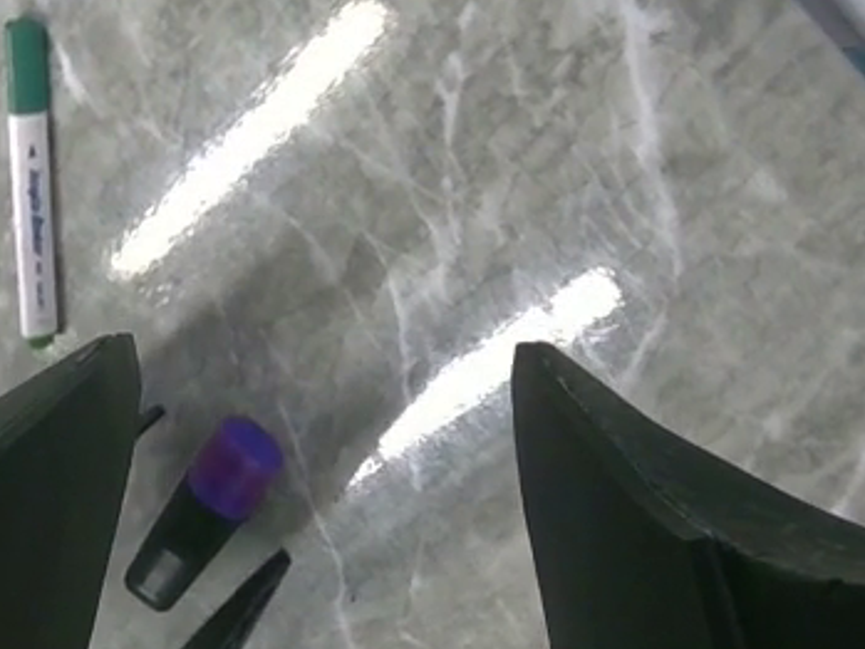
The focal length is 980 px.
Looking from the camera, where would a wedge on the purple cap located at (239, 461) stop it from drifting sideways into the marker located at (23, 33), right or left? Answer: left
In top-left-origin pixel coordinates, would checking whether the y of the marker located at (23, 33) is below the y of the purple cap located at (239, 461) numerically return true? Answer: yes
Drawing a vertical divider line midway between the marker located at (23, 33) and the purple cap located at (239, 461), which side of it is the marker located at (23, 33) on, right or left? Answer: left
